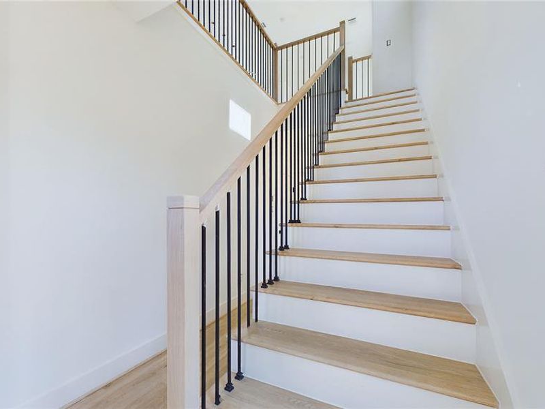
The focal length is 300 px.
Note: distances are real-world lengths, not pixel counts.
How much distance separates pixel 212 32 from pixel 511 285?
311 cm

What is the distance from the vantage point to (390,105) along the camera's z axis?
3487 millimetres

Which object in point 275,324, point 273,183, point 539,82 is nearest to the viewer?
point 539,82

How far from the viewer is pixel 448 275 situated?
153 centimetres

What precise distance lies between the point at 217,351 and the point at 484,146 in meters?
1.36

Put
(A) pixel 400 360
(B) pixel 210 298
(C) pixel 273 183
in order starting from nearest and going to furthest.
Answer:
(A) pixel 400 360 < (B) pixel 210 298 < (C) pixel 273 183

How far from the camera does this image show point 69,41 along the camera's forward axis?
1.51 metres

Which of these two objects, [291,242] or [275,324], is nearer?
[275,324]

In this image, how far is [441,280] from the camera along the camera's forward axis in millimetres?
1540

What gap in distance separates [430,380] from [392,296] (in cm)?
46

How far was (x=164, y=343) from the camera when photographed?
2.16 metres

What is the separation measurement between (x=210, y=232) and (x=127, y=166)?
3.73ft

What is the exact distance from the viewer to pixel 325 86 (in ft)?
10.6

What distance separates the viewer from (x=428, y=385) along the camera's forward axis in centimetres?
110

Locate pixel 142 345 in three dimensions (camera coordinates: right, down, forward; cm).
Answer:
(-90, 96, 196)

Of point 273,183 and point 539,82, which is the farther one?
point 273,183

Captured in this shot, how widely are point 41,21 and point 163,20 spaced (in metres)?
0.96

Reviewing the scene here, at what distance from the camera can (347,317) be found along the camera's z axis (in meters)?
1.45

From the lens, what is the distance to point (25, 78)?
1.31m

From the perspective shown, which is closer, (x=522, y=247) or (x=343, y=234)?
(x=522, y=247)

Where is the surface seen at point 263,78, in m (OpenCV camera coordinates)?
(-0.14, -1.76, 4.19)

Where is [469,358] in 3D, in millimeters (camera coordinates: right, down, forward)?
(775, 614, 1290)

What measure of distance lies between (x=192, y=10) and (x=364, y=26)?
180 inches
